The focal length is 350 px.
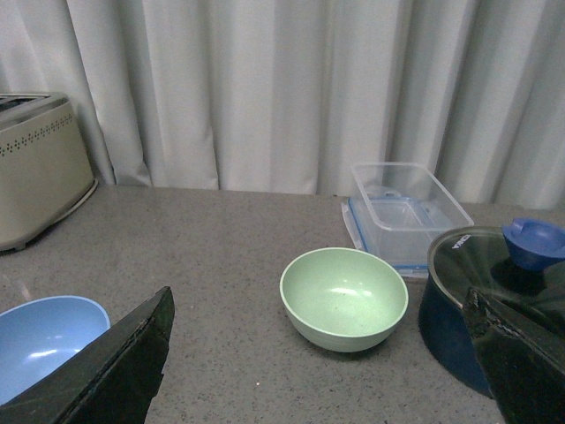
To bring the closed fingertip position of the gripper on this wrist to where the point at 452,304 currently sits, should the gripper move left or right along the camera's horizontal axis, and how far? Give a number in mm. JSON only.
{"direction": "right", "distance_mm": 146}

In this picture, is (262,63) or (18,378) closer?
(18,378)

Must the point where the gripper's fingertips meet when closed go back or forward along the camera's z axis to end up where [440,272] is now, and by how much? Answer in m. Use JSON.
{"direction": "forward", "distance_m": 0.254}

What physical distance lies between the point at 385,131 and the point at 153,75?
15.91 inches

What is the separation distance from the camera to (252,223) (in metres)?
0.60

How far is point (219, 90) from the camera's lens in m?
0.61

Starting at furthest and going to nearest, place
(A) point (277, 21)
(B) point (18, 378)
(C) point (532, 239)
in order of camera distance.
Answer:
(A) point (277, 21) → (B) point (18, 378) → (C) point (532, 239)

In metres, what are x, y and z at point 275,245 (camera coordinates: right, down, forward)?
(-0.011, 0.044, 0.543)

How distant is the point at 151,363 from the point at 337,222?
0.54 meters

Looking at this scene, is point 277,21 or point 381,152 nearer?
point 277,21

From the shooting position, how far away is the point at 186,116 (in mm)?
617

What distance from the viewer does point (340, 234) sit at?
1.879 feet

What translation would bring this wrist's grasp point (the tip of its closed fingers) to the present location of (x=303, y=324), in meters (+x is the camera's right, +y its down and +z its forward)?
(0.012, 0.082, 0.238)

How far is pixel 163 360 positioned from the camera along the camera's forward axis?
0.305 feet

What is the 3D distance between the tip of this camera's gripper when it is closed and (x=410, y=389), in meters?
0.30

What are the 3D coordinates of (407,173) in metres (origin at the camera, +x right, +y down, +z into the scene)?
(0.230, -0.079, 0.648)

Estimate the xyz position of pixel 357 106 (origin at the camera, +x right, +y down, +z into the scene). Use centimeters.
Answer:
(12.6, -18.6, 59.5)

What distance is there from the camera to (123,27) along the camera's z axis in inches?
22.71

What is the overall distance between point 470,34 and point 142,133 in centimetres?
59.2

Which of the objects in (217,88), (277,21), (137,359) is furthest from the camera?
(217,88)

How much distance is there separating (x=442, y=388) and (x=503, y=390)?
0.979ft

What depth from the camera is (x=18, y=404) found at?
6.0cm

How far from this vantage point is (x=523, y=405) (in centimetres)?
7.9

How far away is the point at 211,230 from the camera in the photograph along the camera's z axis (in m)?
0.58

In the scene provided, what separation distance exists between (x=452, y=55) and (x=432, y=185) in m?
0.20

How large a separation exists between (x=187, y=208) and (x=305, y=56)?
0.33 m
